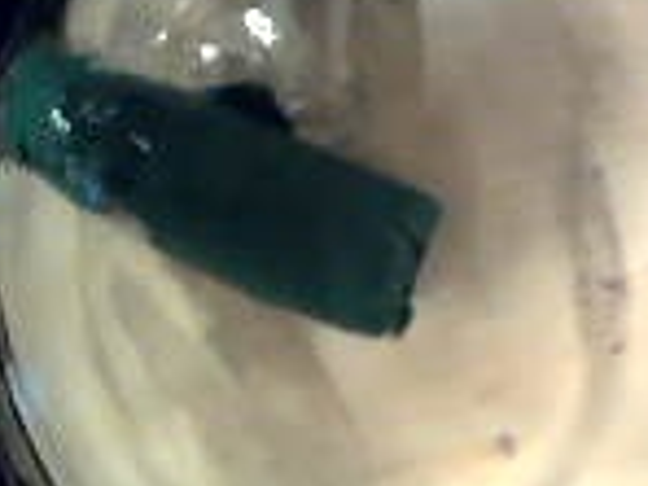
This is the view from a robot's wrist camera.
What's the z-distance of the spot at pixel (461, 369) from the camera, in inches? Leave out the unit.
3.4
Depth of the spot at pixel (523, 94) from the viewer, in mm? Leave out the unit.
67
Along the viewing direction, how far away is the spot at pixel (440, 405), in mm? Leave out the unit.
93
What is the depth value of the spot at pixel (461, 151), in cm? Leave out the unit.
7.5
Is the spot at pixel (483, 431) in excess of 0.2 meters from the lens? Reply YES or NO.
NO.
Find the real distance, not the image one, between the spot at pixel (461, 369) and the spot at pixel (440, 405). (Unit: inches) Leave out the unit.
0.6
